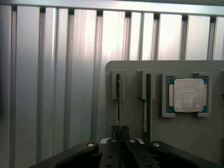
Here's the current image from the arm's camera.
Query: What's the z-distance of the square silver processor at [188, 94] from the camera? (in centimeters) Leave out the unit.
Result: 17.5
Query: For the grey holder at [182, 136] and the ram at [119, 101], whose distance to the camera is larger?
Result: grey holder
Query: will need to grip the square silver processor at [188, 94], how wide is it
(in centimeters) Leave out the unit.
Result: 4.3
